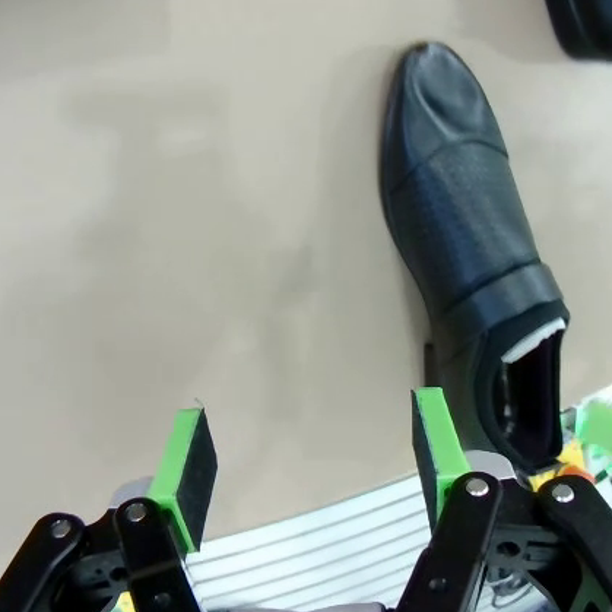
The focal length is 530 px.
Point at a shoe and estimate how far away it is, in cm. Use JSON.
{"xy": [453, 209], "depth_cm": 28.2}
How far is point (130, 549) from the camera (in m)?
0.087
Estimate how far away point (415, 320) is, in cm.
35.2
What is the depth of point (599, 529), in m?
0.079
